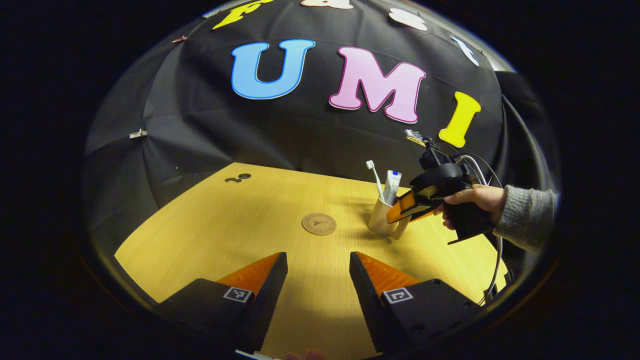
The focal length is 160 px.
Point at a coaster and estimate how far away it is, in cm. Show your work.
Position in the image: (319, 224)
Endpoints: (301, 224), (336, 224)
Apparent size = 336 − 301 = 35 px
Physical size ≈ 8.8 cm
Depth = focal length × physical size / apparent size = 160 × 8.8 / 35 = 40.2 cm
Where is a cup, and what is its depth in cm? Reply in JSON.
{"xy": [380, 222], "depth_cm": 37.5}
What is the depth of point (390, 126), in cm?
54.9
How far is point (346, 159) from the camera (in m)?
0.656
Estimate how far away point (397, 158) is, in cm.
62.4
